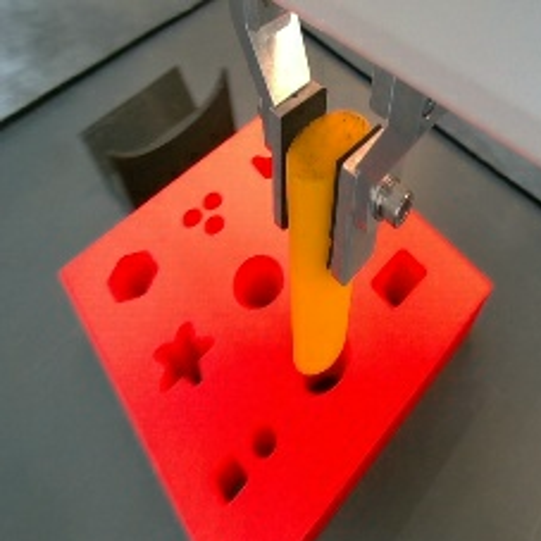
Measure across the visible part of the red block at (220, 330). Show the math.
Real span ≈ 23.4 cm
Edge pixels: (103, 238), (375, 451)
Span in pixels = √((375 - 103)² + (451 - 238)²) = 345 px
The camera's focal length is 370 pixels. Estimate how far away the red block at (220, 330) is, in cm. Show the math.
Depth = focal length × real span / span in pixels = 370 × 23.4 / 345 = 25.1 cm
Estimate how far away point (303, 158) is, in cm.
12.6
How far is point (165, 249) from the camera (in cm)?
28.5
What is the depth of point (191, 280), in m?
0.272
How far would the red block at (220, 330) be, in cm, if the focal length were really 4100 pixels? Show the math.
Depth = focal length × real span / span in pixels = 4100 × 23.4 / 345 = 278.1 cm
